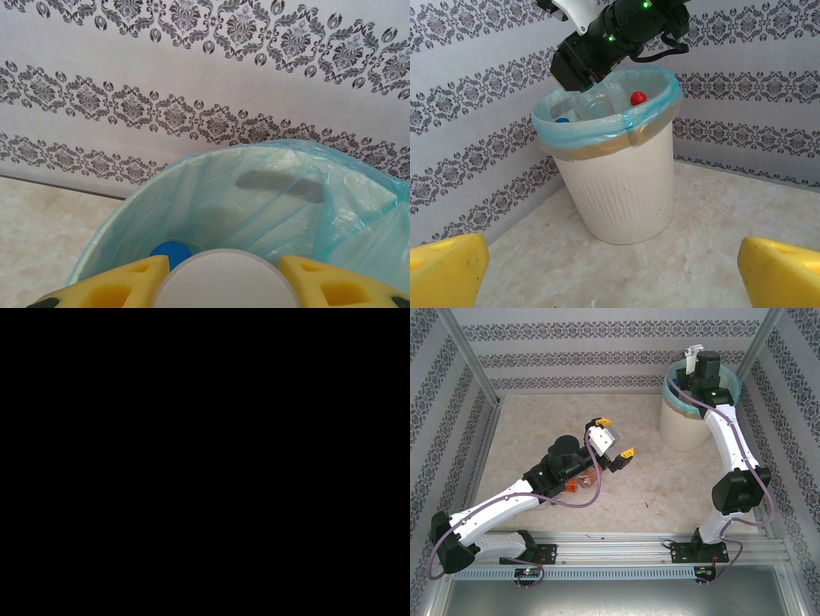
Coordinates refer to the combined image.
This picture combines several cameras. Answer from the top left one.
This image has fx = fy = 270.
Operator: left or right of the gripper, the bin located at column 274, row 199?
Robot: Right.
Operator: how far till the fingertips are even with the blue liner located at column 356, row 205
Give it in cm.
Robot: 12.7 cm.
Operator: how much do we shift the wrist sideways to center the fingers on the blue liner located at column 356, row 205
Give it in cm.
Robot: 12.0 cm to the right.
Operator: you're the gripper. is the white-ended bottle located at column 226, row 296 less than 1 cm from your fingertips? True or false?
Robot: False.
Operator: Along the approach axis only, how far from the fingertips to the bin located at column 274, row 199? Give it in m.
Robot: 0.157 m.
